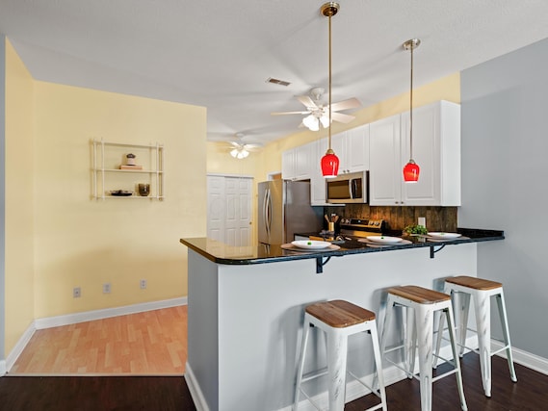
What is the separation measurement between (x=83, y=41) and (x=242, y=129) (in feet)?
9.08

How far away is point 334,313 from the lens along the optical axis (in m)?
1.69

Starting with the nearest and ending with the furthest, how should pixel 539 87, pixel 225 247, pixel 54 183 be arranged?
pixel 225 247 < pixel 539 87 < pixel 54 183

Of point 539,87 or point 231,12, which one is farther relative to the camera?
point 539,87

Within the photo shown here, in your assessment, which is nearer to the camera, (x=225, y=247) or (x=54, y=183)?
(x=225, y=247)

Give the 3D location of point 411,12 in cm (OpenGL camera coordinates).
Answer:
(91, 127, -201)

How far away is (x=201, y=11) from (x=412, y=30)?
4.89 feet

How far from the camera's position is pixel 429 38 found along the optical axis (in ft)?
7.59

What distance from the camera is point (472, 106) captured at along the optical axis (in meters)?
2.81

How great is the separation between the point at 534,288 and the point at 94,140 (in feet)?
14.3

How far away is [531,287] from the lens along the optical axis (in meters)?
2.45

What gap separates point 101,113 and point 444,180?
3624 mm

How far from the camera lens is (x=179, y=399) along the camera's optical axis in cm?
201

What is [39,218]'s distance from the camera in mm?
3088

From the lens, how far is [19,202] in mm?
2676

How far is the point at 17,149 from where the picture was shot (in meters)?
2.60

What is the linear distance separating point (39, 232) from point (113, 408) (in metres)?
2.08

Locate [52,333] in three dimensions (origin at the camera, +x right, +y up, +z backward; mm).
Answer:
(-2188, -1265, -2979)

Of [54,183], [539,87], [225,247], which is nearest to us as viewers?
[225,247]

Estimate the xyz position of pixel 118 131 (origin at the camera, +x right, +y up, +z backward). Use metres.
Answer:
(-1.78, 0.85, -3.47)

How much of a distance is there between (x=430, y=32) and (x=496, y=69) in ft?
2.89

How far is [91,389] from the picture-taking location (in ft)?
6.91

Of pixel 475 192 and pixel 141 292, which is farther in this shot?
pixel 141 292
